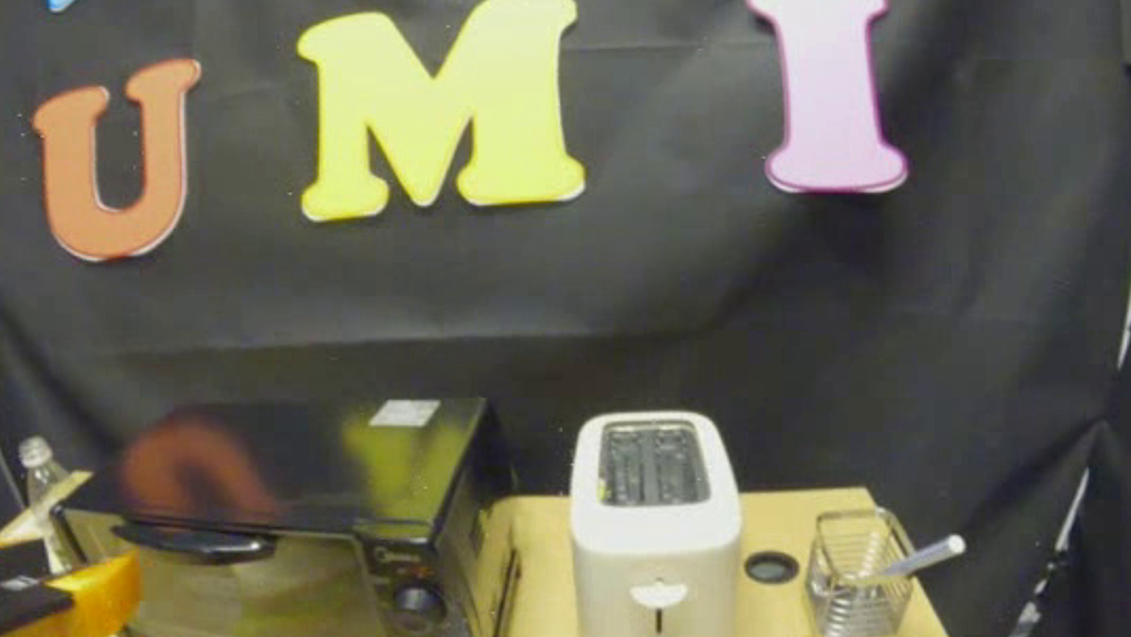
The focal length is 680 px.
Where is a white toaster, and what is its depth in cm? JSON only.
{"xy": [650, 468], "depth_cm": 53.6}
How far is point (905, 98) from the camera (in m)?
0.681
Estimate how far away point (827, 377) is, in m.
0.829
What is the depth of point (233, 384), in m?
0.880
